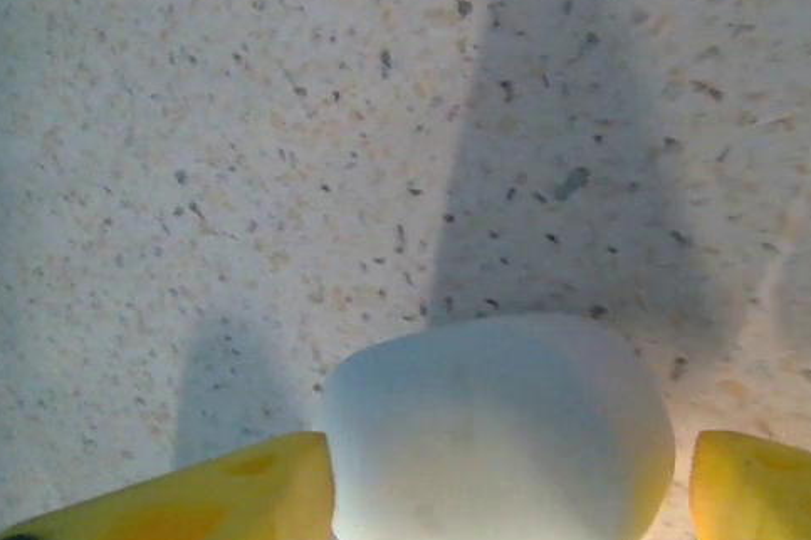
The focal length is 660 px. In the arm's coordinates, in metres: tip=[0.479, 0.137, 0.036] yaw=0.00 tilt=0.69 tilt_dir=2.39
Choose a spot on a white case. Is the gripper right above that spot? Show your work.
White case: pixel (499, 462)
Where the gripper would land: (512, 466)
Offset right in the image ≈ 0.004 m
Offset up in the image ≈ 0.005 m
Image right, in the arm's axes = (cos(yaw), sin(yaw)) = (cos(0.00), sin(0.00)) = (1.000, 0.000)
Image up, in the arm's axes = (-sin(yaw), cos(yaw)) = (0.000, 1.000)
Move = offset right * image right + offset up * image up = 0.004 * (1.000, 0.000) + 0.005 * (0.000, 1.000) = (0.004, 0.005) m
Target = tip + move = (0.479, 0.137) + (0.004, 0.005) = (0.483, 0.142) m
Length of the move = sqrt(0.004^2 + 0.005^2) = 0.006 m
Lined up (within 0.02 m)? 0.006 < 0.02, so yes
